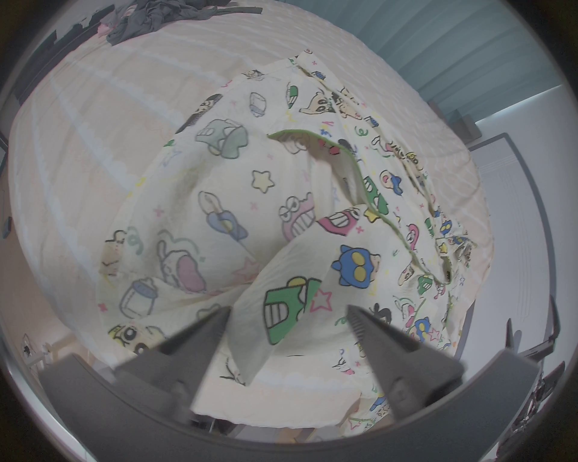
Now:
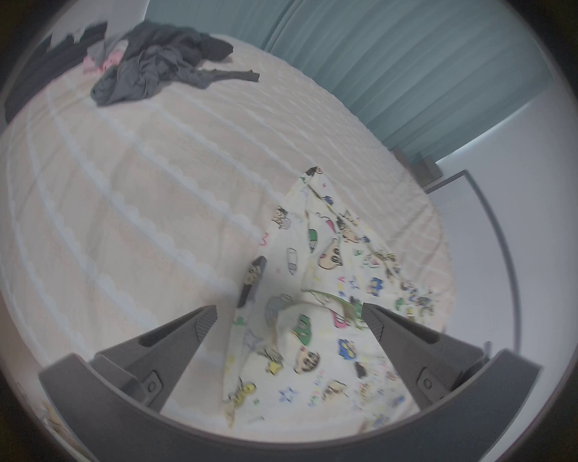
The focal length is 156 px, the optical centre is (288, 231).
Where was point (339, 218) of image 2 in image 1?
[334, 94]
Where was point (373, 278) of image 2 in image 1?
[387, 171]
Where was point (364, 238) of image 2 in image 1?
[370, 119]
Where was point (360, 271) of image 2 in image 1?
[366, 152]
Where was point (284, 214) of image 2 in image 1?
[259, 74]
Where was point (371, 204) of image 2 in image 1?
[389, 113]
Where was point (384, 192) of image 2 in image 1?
[408, 116]
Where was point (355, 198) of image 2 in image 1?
[364, 96]
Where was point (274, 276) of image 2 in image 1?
[228, 111]
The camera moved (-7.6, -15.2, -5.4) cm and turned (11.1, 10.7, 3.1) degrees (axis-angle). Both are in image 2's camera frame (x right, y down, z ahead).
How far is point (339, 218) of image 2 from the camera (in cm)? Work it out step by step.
Match in image 1: (334, 94)
Lens distortion: too large to triangulate
Depth ≈ 28.8 cm
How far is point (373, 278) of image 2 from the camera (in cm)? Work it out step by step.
Match in image 1: (387, 171)
Lens distortion: too large to triangulate
Depth ≈ 28.9 cm
